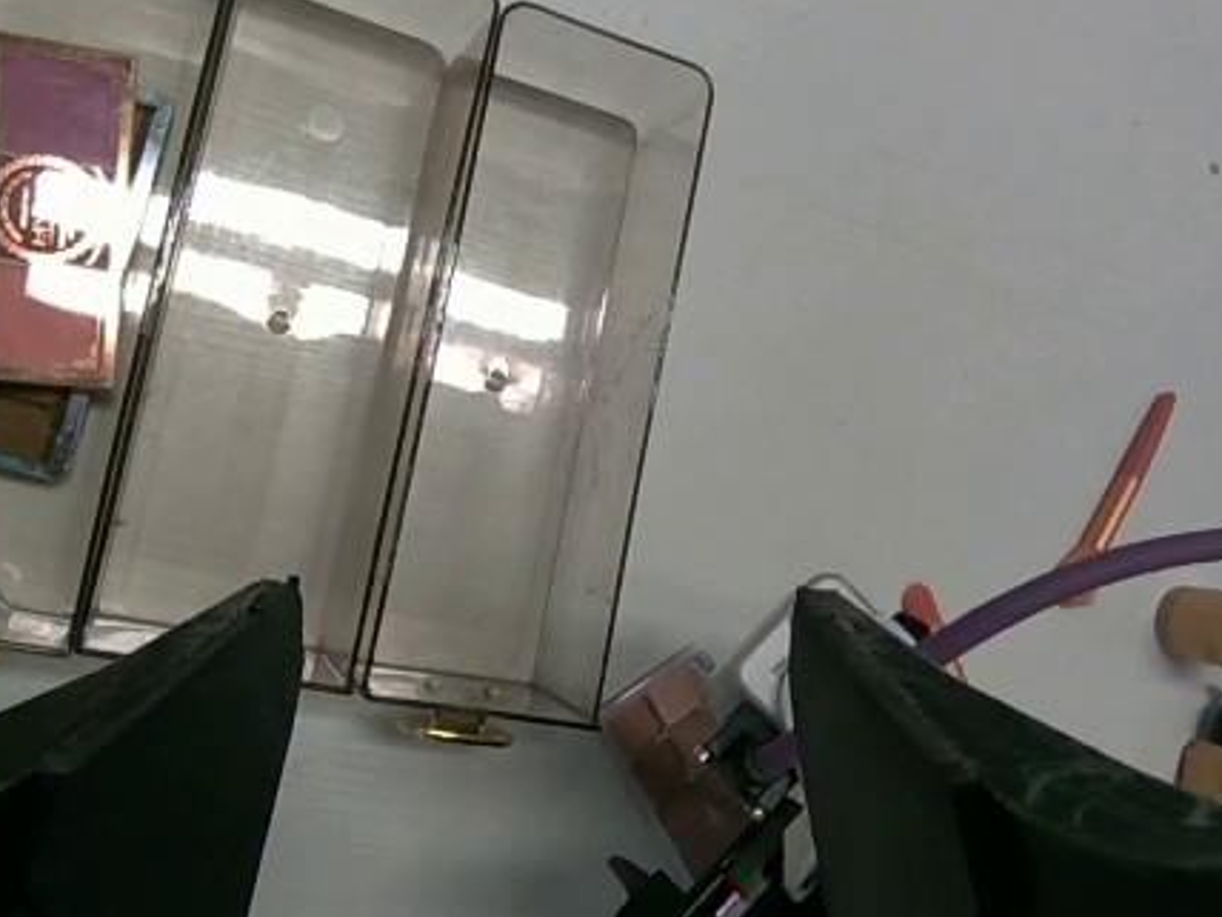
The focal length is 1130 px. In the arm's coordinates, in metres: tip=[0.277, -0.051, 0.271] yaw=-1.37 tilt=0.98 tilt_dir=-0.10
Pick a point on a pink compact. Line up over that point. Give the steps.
Pink compact: pixel (47, 212)
Going straight down, the gripper lands at: (268, 550)
Gap right in the picture ≈ -0.071 m
Gap up in the picture ≈ 0.104 m
Picture right, in the arm's axes = (cos(yaw), sin(yaw)) = (cos(-1.37), sin(-1.37)) = (0.199, -0.980)
Picture up, in the arm's axes = (-sin(yaw), cos(yaw)) = (0.980, 0.199)
Move = gap right × picture right + gap up × picture up = -0.071 × (0.199, -0.980) + 0.104 × (0.980, 0.199) = (0.088, 0.090) m
Goal = tip + move = (0.277, -0.051) + (0.088, 0.090) = (0.365, 0.039) m
Distance to move = √(0.088² + 0.090²) = 0.126 m
Already lined up (within 0.02 m)? 0.126 ≥ 0.02, so no
